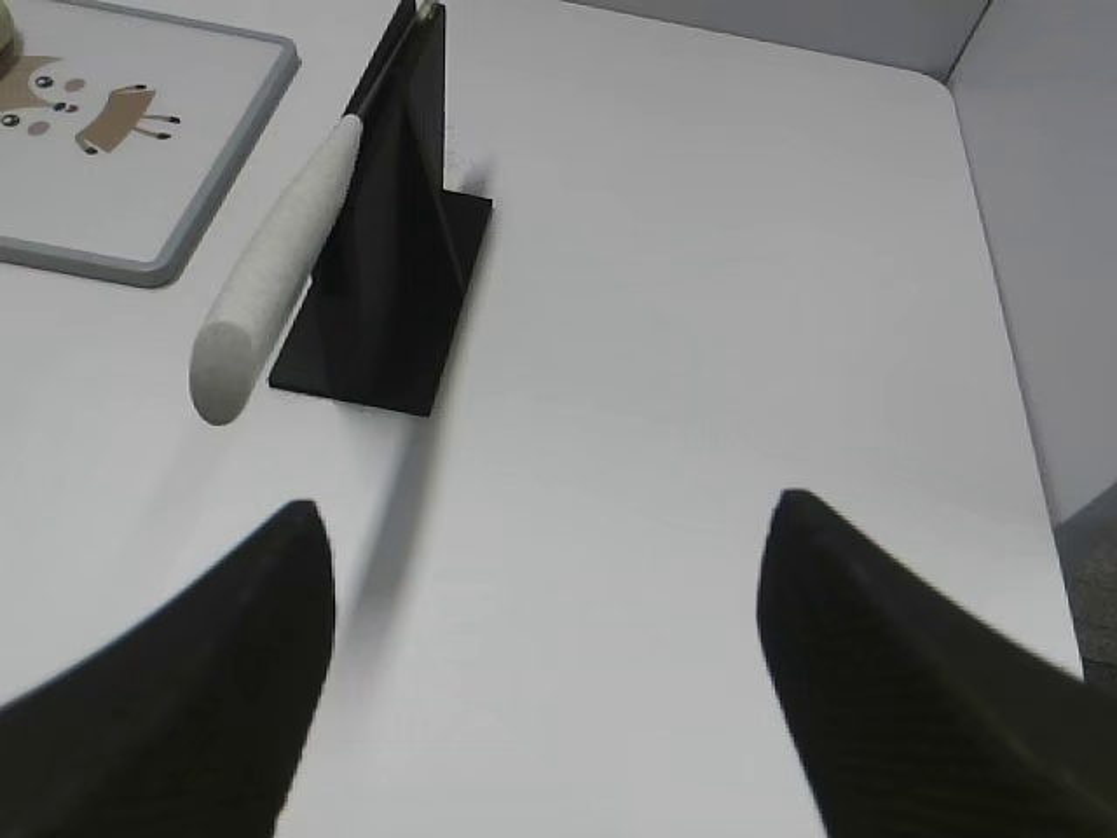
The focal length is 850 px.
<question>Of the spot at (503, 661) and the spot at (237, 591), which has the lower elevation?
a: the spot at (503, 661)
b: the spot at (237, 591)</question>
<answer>a</answer>
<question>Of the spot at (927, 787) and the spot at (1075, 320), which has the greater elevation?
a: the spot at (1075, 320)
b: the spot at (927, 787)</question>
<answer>b</answer>
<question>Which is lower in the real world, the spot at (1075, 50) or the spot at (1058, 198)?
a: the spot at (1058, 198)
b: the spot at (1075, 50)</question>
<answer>a</answer>
